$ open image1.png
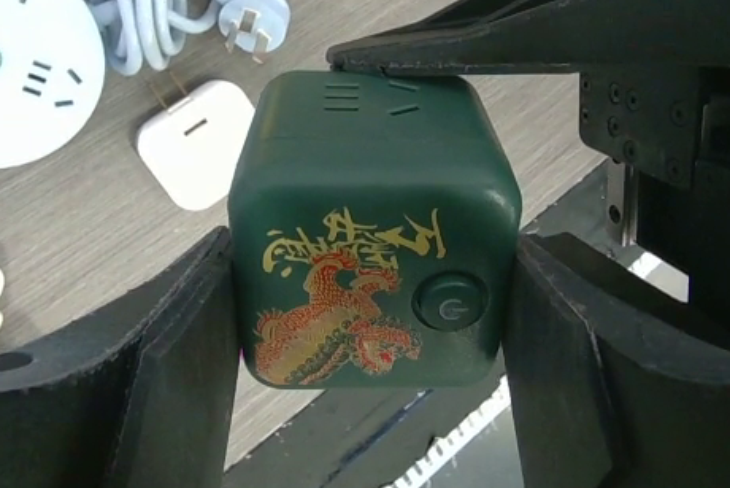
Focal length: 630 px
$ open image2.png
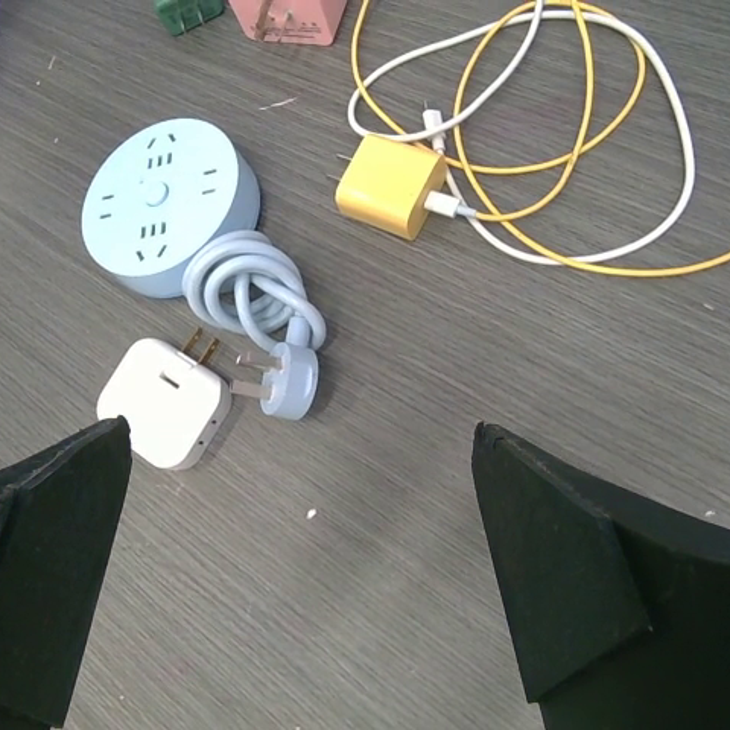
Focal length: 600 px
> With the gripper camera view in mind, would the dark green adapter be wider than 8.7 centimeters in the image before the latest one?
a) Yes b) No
b
